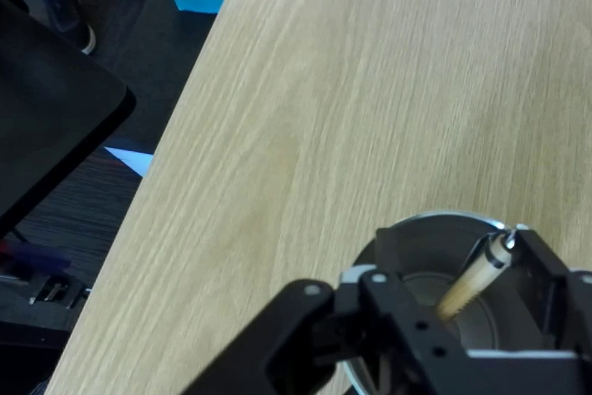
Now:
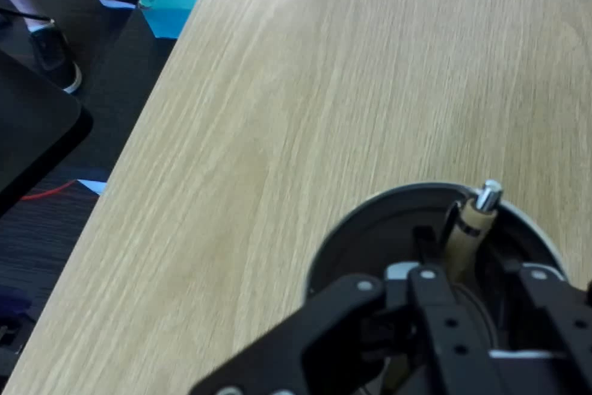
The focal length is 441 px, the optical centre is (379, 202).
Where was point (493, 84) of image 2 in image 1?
[508, 80]
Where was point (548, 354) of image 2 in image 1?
on the gripper
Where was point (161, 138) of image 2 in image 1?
[200, 119]
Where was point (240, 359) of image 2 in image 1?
on the gripper
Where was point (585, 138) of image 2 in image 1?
[591, 136]
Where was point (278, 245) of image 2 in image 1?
[308, 222]
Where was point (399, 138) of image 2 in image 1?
[420, 128]
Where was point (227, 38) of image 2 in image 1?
[260, 24]
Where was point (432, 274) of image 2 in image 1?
on the gripper
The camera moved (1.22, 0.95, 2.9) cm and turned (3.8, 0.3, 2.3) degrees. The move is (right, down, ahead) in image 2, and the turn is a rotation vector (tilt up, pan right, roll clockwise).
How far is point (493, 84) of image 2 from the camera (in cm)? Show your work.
Same point in image 1: (508, 80)
Lens distortion: small
Without the rotation = (508, 80) rotated by (-3.8, -0.3, -2.3) degrees = (499, 106)
Shift in y = 106 - 84 = 22 px
Pixels from centre = 106 - 202 = -96 px
Depth = (focal length * move down - pixels from centre * move ahead) / shift = (441 * 0.95 - (-96) * 2.9) / 22 = (418.95 - (-278.4)) / 22 = 697.35 / 22 = 31.7 cm
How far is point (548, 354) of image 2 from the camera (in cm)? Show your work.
Same point in image 1: it moves with the camera, so can't triangulate
Depth by eye ~ 9.7 cm
